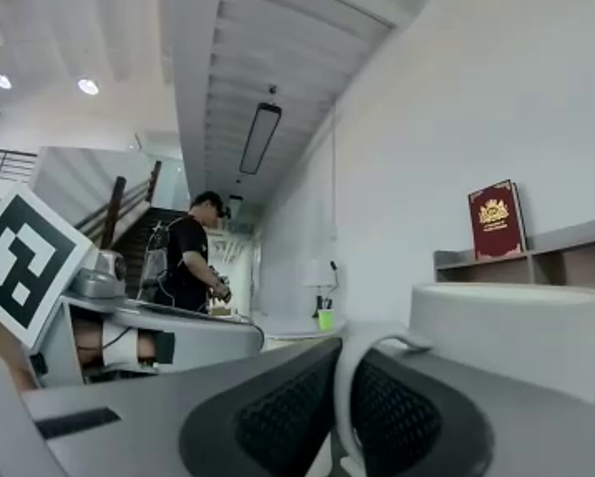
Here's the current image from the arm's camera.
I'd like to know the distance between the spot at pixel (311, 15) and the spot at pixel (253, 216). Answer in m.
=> 3.69 m
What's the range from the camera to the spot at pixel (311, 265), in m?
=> 1.58 m
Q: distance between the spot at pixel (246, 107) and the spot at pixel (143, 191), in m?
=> 4.00 m
